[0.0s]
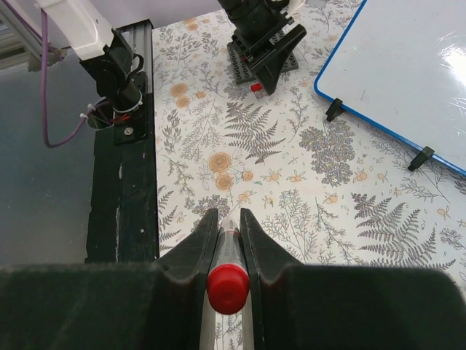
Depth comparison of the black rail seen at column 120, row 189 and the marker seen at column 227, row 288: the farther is the black rail.
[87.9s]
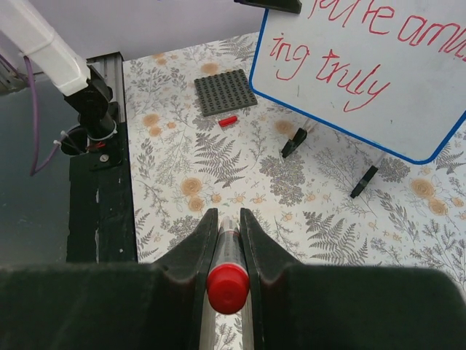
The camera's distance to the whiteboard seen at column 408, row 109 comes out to 38 cm.
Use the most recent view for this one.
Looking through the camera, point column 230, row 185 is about 55 cm away.
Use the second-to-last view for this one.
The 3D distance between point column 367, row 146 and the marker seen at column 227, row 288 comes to 44 cm.
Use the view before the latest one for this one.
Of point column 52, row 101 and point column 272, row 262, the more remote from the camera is point column 52, row 101.
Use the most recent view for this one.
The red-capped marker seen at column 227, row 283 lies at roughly 7 cm from the camera.
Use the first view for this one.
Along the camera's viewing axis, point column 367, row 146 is 45 cm out.
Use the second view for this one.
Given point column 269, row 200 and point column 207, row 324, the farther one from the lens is point column 269, row 200.
